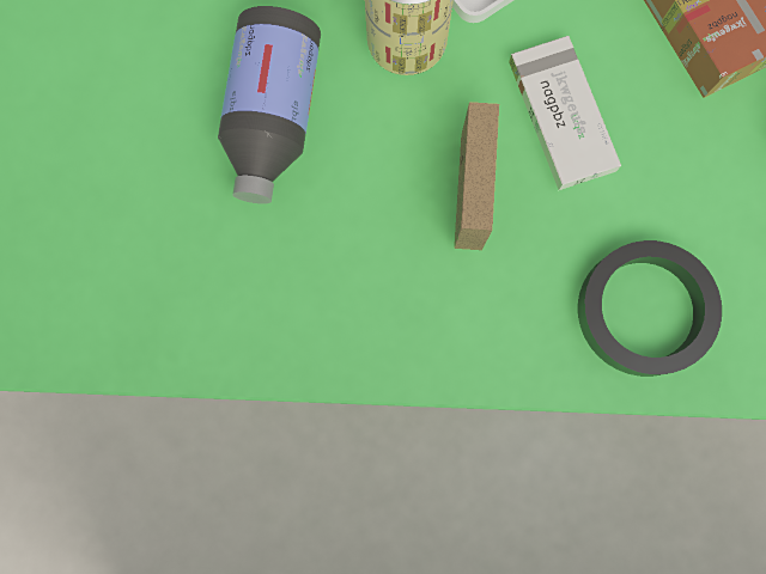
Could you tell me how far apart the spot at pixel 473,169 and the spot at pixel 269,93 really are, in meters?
0.160
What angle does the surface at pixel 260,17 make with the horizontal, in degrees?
16
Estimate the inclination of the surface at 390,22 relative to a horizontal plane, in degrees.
90
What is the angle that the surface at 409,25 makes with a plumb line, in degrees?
0
